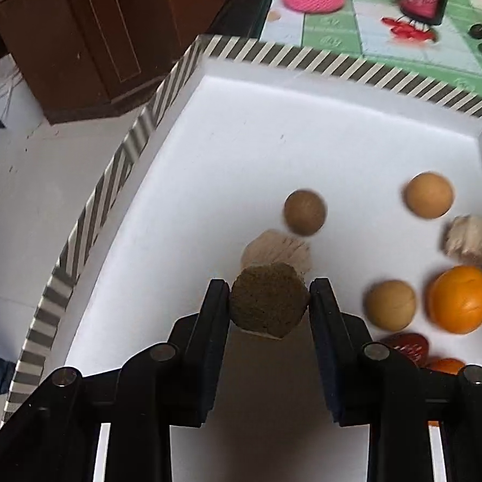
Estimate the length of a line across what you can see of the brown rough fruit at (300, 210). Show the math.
Real span ≈ 2.2 cm
Edge pixels: (284, 202), (324, 222)
Span in pixels = √((324 - 284)² + (222 - 202)²) = 45 px
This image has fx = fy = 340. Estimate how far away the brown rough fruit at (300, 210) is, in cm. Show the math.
Depth = focal length × real span / span in pixels = 340 × 2.2 / 45 = 16.6 cm
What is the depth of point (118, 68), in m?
1.235
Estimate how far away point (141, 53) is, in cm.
125.4
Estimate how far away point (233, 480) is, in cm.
10.8
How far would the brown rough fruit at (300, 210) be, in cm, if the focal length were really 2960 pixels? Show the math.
Depth = focal length × real span / span in pixels = 2960 × 2.2 / 45 = 144.7 cm
